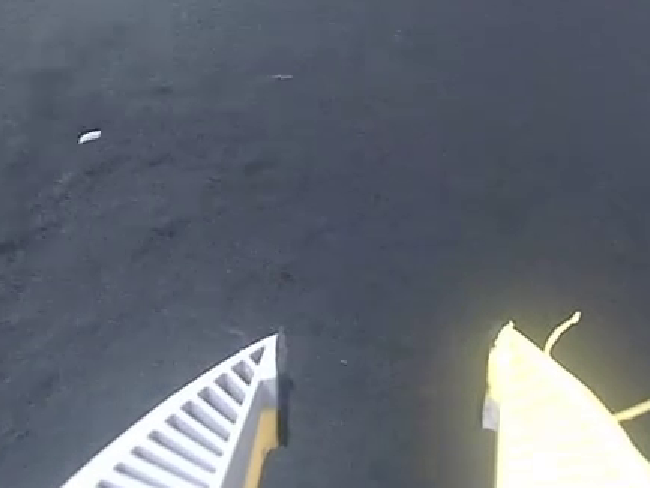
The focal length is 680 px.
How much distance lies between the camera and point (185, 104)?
243 millimetres

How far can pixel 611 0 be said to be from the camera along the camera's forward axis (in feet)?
1.038

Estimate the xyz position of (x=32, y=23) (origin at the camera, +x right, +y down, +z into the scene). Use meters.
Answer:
(-0.108, -0.081, 0.255)

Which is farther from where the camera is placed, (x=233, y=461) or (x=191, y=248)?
(x=191, y=248)

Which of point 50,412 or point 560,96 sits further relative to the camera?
point 560,96

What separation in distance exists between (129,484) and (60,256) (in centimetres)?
13.4

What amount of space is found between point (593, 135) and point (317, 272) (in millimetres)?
130

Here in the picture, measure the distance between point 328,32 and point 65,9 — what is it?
0.329 ft

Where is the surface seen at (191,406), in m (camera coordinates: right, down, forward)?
(-0.019, 0.023, 0.098)

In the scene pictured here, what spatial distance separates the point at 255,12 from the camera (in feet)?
0.902

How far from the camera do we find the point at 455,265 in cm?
22.2

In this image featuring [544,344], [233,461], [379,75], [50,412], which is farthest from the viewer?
[379,75]

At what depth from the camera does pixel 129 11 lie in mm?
265

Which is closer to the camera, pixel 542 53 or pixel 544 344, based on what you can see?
pixel 544 344

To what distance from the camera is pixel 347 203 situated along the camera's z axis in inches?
9.02

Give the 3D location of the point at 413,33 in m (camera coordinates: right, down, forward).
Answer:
(0.037, -0.088, 0.283)

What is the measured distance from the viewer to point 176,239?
0.697ft

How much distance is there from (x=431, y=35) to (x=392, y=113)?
5.1 cm

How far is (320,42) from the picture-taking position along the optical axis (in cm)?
27.1

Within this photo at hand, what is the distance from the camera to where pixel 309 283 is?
0.689ft

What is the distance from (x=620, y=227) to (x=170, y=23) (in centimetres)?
18.5

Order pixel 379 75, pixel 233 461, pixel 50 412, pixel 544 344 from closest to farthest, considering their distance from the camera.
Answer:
pixel 233 461, pixel 50 412, pixel 544 344, pixel 379 75

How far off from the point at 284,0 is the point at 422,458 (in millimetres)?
190
